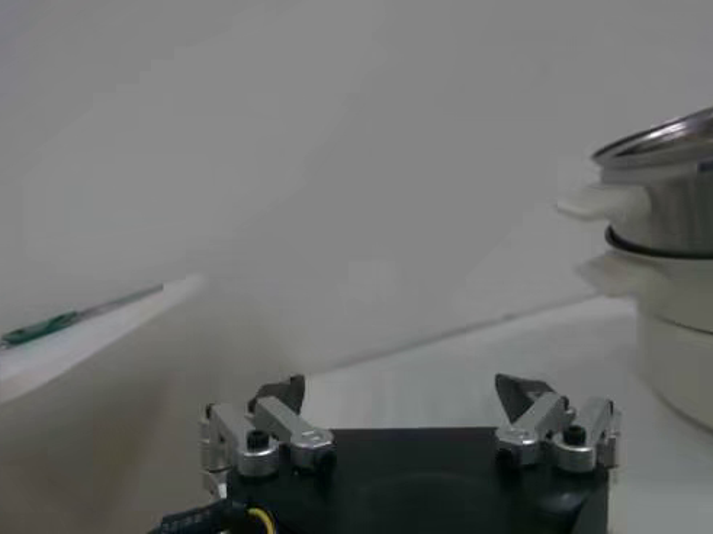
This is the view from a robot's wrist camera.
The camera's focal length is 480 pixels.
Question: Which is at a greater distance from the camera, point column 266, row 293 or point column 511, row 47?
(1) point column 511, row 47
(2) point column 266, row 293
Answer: 2

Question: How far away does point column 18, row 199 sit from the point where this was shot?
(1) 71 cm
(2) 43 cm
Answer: 1

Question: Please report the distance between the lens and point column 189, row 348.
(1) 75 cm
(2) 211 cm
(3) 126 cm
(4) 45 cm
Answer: 1

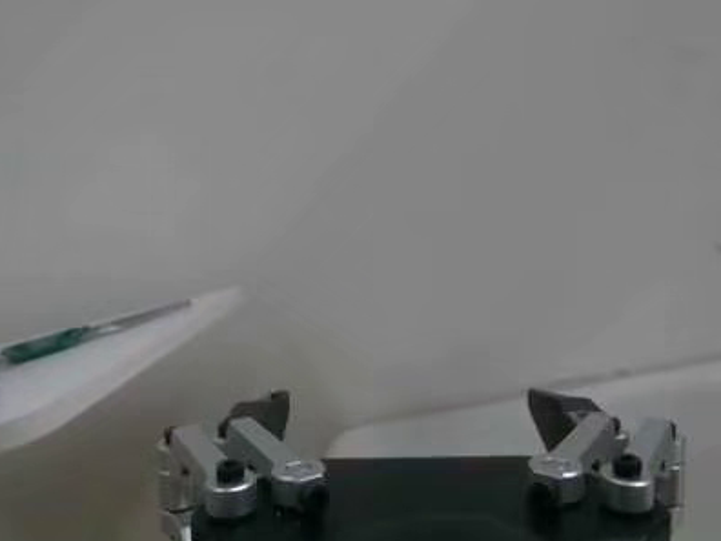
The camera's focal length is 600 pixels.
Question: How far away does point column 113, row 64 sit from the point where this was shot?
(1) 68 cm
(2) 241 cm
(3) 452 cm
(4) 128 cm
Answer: 1

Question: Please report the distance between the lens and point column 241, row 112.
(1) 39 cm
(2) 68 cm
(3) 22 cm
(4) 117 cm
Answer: 2

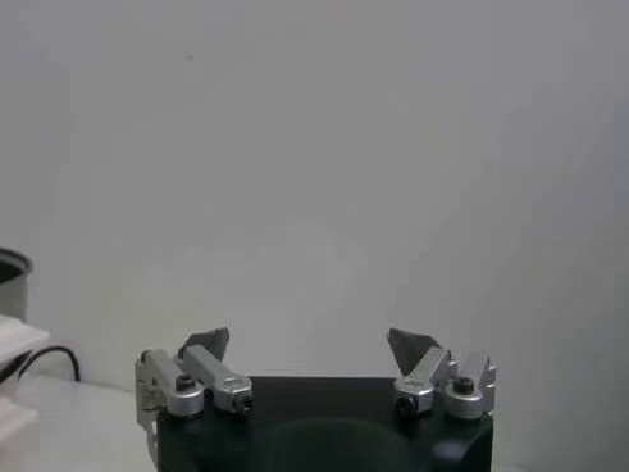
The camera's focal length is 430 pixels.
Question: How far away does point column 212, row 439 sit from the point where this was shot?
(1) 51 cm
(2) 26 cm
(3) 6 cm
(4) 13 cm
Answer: 4

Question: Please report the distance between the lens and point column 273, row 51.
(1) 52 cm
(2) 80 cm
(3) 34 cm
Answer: 1

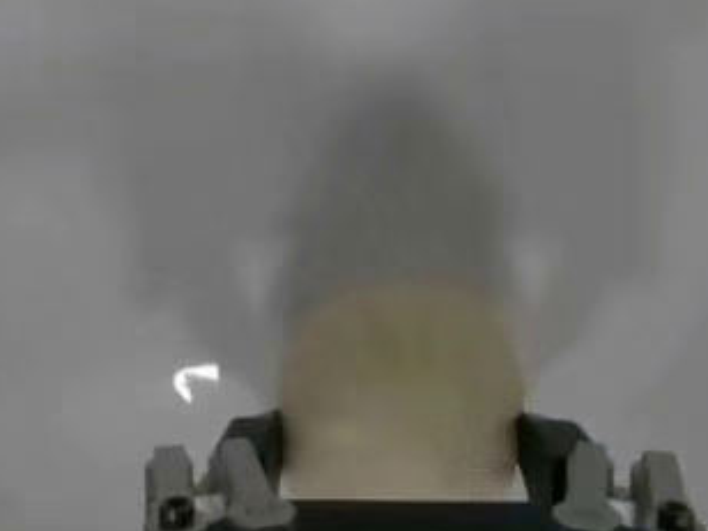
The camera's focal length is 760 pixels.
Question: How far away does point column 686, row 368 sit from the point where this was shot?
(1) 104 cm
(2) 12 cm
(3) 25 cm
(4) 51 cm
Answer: 3

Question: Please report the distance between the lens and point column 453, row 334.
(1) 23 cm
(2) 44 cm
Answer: 1

